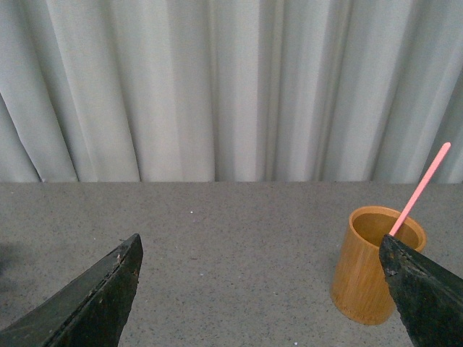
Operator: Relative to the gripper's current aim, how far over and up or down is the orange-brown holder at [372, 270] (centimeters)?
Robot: The in-plane displacement between the gripper axis and the orange-brown holder at [372, 270] amounts to 14.7 cm right and 17.8 cm down.
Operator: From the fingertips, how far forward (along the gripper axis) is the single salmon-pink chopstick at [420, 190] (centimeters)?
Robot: The single salmon-pink chopstick at [420, 190] lies ahead of the gripper tips, along the gripper axis, by 20.4 cm.
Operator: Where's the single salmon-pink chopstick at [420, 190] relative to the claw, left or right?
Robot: The single salmon-pink chopstick at [420, 190] lies to the gripper's right.
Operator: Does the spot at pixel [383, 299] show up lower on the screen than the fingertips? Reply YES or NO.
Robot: YES.
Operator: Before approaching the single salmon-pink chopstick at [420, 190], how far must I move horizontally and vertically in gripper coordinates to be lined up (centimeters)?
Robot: Aligning the claw with the single salmon-pink chopstick at [420, 190] in the gripper frame takes 21.0 cm right and 11.0 cm down.
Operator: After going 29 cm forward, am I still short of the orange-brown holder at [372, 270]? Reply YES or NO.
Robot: NO
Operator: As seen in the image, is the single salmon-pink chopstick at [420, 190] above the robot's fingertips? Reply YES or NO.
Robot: YES.
